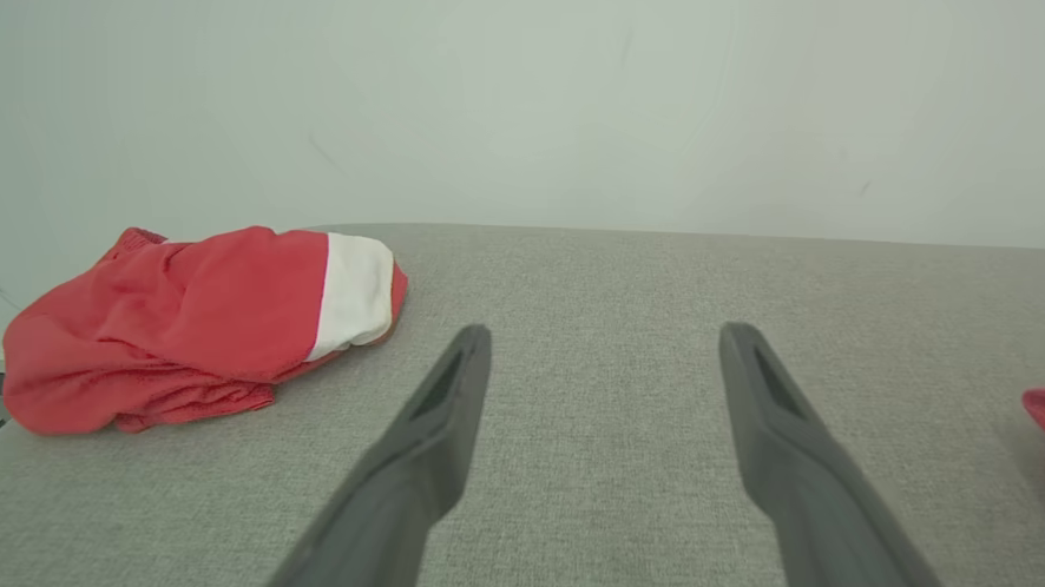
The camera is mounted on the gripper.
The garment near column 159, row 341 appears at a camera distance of 10.0 inches.
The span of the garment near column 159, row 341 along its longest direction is 7.6 inches.
